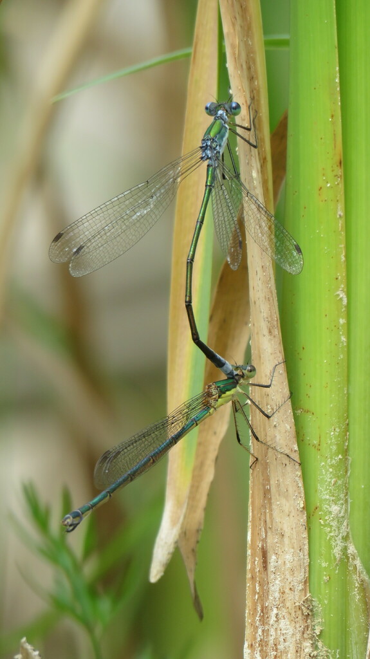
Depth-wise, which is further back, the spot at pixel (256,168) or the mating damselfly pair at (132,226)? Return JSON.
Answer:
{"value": "mating damselfly pair at (132,226)"}
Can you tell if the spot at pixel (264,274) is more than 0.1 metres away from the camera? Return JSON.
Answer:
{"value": false}
